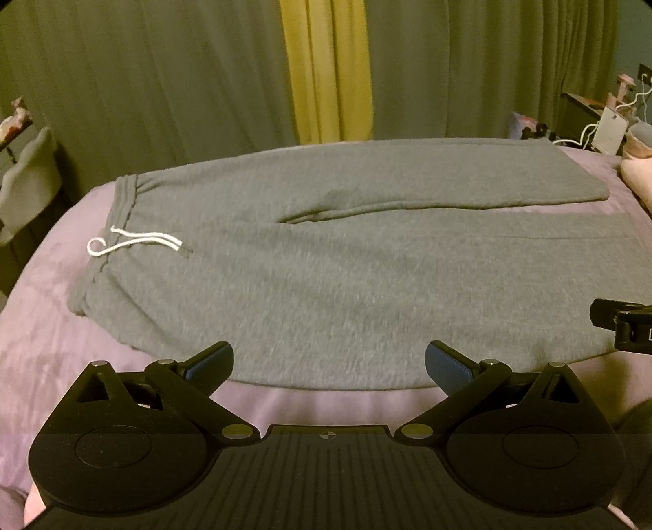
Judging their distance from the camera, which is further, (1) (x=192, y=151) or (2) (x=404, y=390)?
(1) (x=192, y=151)

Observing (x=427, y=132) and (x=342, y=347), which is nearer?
(x=342, y=347)

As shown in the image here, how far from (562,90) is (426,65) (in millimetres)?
812

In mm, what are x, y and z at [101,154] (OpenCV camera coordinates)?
(-1162, -583, 1157)

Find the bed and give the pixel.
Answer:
(49,318)

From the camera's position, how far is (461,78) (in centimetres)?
104.8

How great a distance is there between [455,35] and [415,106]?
0.392 m

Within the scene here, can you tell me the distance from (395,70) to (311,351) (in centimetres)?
119.2

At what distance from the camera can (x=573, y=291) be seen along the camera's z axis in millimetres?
293

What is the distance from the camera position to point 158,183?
525mm

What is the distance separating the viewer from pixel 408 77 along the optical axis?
105.3 centimetres

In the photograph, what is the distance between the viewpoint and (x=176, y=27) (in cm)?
82.9

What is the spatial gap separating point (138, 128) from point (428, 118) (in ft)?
4.329

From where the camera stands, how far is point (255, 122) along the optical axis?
3.863ft

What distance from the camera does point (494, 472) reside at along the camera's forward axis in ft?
0.143

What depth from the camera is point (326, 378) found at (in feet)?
0.842

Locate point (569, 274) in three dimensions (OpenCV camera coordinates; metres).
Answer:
(0.311, 0.006, 0.311)

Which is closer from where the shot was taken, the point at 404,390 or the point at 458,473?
the point at 458,473
